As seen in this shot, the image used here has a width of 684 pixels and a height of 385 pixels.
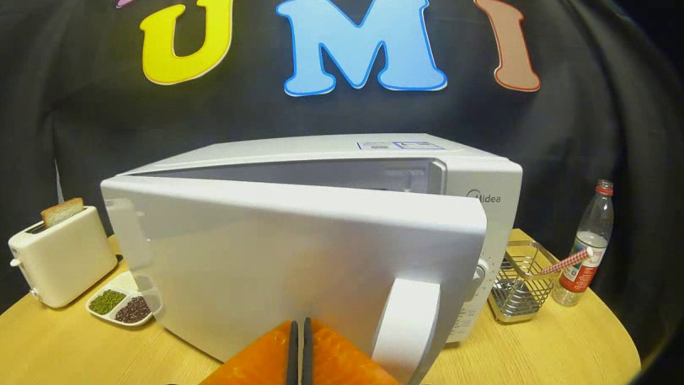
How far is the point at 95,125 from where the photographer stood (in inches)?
20.82

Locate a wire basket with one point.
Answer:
[520, 287]

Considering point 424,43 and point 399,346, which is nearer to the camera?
point 399,346

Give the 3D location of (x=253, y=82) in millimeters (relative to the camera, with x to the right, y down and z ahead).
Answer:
(-187, -286, 551)

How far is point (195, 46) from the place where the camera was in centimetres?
51.3

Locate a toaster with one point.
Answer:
(63, 258)

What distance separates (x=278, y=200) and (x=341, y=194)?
2.9cm

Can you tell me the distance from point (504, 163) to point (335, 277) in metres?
0.160

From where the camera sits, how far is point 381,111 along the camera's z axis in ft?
1.843

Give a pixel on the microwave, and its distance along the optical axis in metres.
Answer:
(474, 187), 0.181 metres

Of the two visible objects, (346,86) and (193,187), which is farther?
(346,86)

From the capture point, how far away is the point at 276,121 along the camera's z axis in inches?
22.82

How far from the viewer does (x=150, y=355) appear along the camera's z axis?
0.731 feet

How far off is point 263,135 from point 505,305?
23.04 inches

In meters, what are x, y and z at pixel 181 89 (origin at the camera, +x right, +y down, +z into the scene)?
(-0.372, -0.296, 0.541)

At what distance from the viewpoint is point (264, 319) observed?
6.04 inches

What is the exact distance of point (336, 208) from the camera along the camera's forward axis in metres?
0.115

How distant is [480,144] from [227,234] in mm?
573

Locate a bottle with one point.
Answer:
(585,238)

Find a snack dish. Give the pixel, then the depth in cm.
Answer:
[123,303], 31.1 cm

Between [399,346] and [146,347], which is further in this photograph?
[146,347]

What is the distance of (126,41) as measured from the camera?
1.579ft
